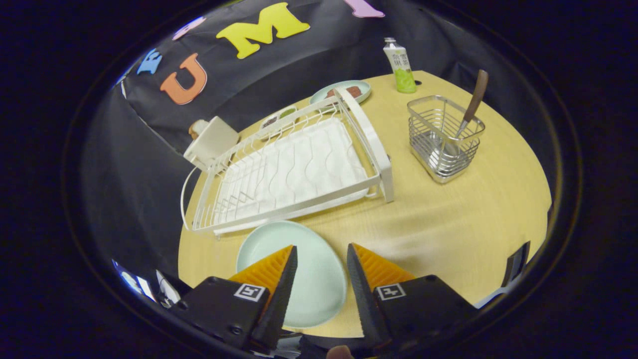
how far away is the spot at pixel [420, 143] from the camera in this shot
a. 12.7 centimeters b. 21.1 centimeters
b
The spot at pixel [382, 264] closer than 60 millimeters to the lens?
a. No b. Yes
a
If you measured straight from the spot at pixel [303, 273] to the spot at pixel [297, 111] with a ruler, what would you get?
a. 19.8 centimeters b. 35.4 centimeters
b
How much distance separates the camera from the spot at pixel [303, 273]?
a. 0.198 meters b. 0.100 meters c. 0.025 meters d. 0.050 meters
a
